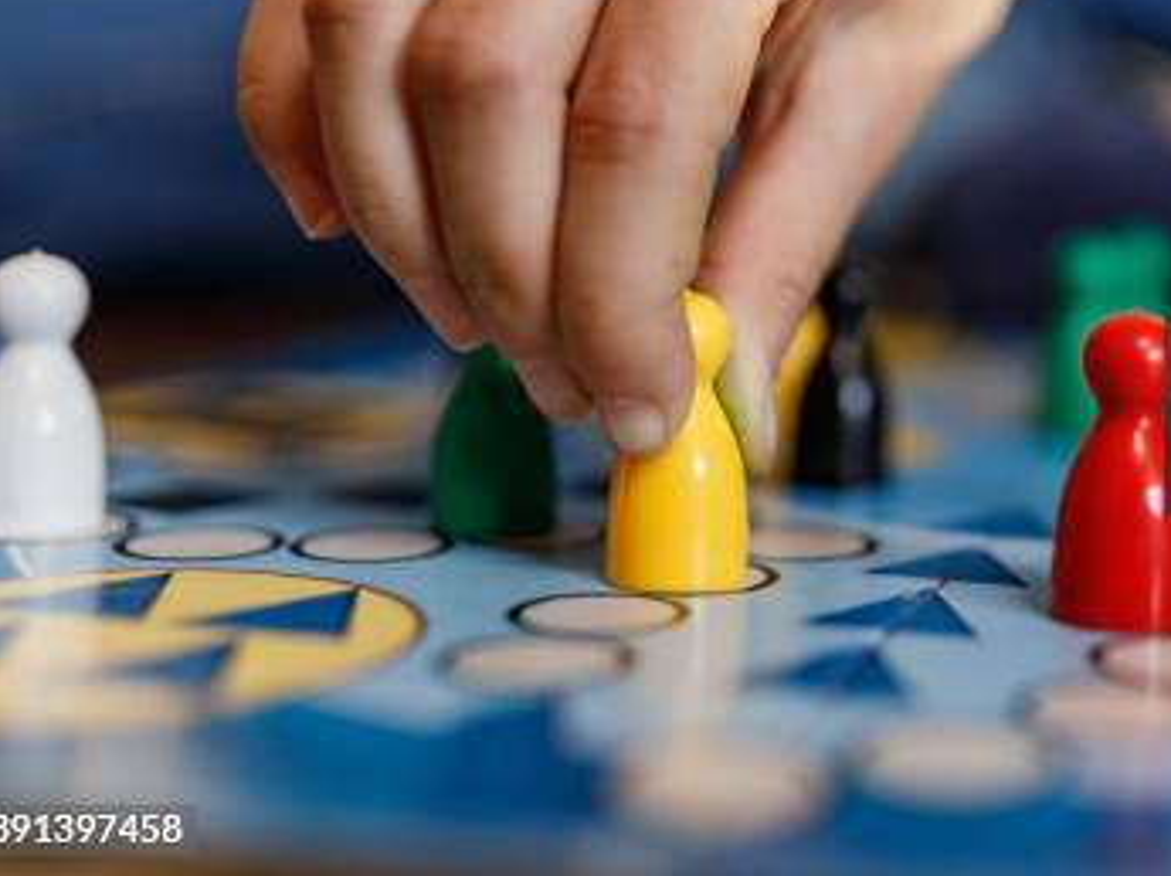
1. What distance separates the white game pawn seen at [35, 412] from the yellow game pawn seen at [683, 487], in cm? Return JSON.
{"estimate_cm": 6.1}
2. How wide is the yellow game pawn seen at [683, 487] from the gripper's point of view, in cm? Return JSON.
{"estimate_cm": 1.1}
3. What's the physical length of the yellow game pawn seen at [683, 487], in cm? Return JSON.
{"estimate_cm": 2.5}
